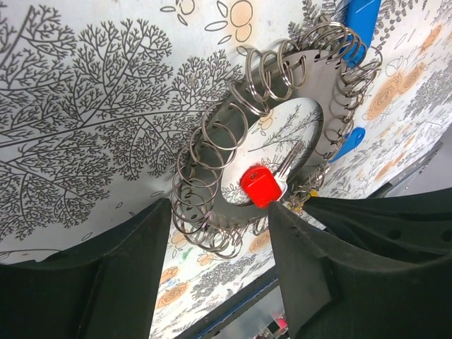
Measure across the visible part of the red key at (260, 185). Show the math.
Actual size ≈ 2.1 cm
Edge pixels: (248, 195), (273, 176)
Size in pixels = √((273 − 248)² + (195 − 176)²) = 31 px
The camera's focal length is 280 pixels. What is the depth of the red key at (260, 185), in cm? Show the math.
Depth = focal length × actual size ÷ size in pixels = 280 × 2.1 ÷ 31 = 19.0 cm
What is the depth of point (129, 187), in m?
0.127
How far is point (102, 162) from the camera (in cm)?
11.0
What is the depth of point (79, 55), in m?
0.082
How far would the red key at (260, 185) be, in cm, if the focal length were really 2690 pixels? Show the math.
Depth = focal length × actual size ÷ size in pixels = 2690 × 2.1 ÷ 31 = 182.2 cm
